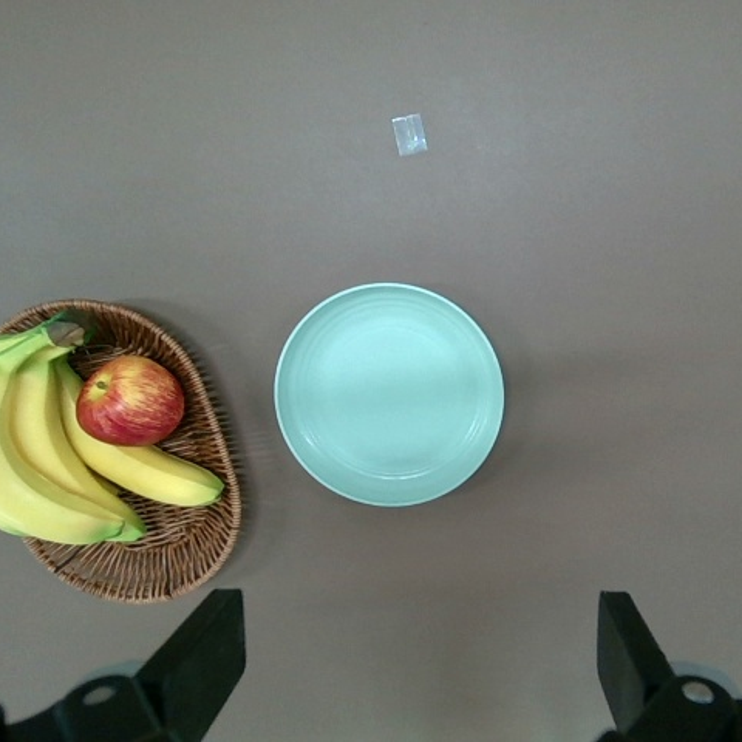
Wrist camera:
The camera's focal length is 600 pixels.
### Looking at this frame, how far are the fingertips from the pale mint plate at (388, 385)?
379 mm

